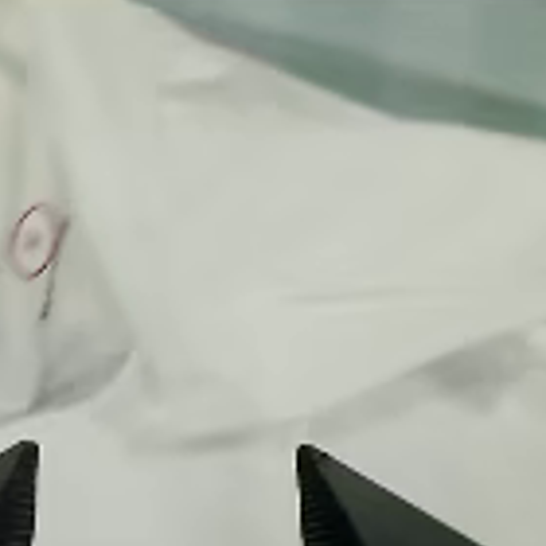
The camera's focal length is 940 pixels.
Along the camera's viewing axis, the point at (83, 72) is 0.304 metres out.
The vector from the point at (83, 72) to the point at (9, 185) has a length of 0.044 metres.
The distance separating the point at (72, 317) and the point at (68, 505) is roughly 0.067 metres.
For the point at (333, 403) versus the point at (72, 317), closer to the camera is the point at (72, 317).
